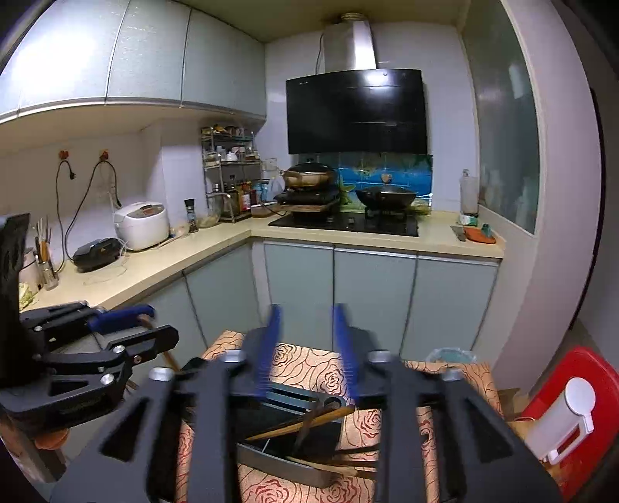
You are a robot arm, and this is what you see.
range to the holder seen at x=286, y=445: 21.4 centimeters
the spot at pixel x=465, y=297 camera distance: 86.8 centimeters
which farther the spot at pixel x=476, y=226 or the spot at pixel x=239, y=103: The spot at pixel x=239, y=103
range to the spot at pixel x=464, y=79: 91.4 centimeters
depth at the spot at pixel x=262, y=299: 132.7 centimeters
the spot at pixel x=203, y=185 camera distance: 132.3 centimeters
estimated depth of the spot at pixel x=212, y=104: 104.0 centimeters
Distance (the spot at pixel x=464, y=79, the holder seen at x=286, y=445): 177.5 centimeters
